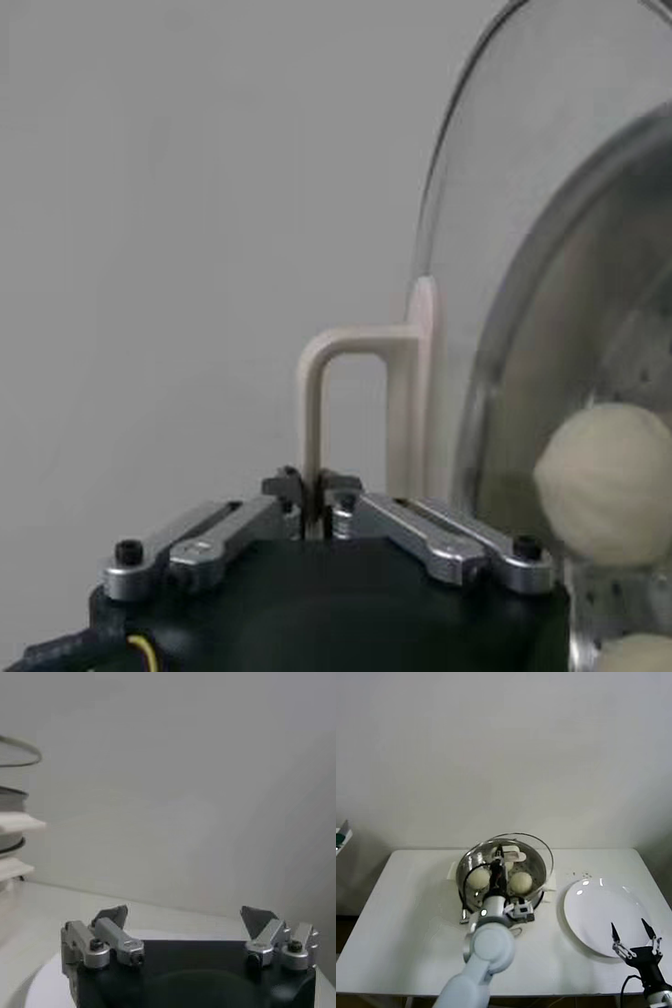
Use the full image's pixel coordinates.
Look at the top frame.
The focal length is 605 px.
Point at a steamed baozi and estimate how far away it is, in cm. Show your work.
Position in the image: (610, 482)
Opposite edges: (610, 402), (610, 567)
Apparent size = 567 - 402 = 165 px
Actual size ≈ 7.7 cm
Distance = focal length · actual size / apparent size = 605 · 7.7 / 165 = 28.2 cm
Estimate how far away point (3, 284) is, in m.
0.509
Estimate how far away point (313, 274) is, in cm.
51.2
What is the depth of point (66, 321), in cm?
51.1
